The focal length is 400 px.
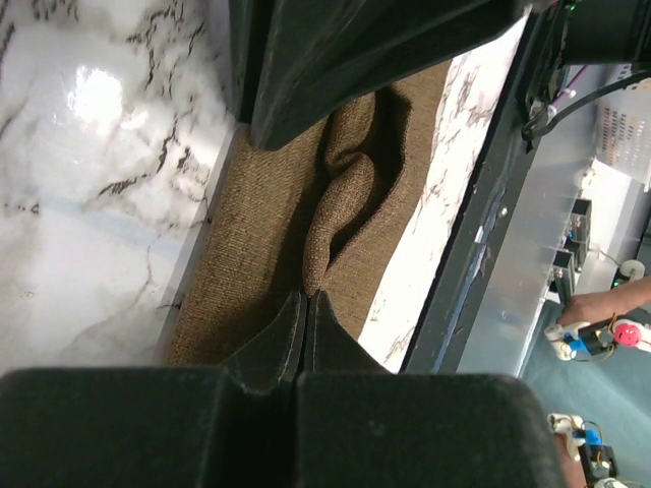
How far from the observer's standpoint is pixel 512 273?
508mm

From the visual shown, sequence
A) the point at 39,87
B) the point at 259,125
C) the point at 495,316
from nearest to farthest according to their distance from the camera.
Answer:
the point at 39,87 → the point at 259,125 → the point at 495,316

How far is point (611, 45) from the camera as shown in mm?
343

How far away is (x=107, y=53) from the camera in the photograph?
9.8 cm

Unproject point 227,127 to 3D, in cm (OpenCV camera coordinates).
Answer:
(-3.3, -4.0, 13.0)

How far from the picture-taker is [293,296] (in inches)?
5.29

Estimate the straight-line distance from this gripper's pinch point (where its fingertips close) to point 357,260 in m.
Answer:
0.02

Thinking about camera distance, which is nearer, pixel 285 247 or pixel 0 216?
pixel 0 216

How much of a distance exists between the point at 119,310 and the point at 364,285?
0.09 metres

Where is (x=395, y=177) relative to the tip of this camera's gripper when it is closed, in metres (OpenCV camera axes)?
(0.032, -0.046, 0.003)

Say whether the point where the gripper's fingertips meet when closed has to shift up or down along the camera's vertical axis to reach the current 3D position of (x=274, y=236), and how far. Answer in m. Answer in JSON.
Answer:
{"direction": "up", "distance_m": 0.023}

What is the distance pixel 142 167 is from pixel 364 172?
7.2 cm

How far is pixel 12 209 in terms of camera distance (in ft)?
0.30

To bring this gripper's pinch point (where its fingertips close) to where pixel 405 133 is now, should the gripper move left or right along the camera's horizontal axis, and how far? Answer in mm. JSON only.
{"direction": "right", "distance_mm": 36}

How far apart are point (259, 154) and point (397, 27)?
0.199 feet

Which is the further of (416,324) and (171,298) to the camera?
(416,324)

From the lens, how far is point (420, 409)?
32 mm

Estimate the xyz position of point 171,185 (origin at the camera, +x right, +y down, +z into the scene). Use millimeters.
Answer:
(-48, -19, 120)

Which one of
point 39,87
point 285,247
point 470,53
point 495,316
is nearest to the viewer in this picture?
point 39,87

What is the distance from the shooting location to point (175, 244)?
126 mm

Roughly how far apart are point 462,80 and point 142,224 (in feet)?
0.74

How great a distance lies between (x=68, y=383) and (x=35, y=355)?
8.9 cm

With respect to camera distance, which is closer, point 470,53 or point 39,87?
point 39,87

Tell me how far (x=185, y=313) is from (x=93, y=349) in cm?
2.8

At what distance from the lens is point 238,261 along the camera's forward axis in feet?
0.44

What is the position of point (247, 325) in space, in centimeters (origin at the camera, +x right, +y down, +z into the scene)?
(-2.9, 2.7, 14.2)

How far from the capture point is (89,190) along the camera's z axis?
10.3cm
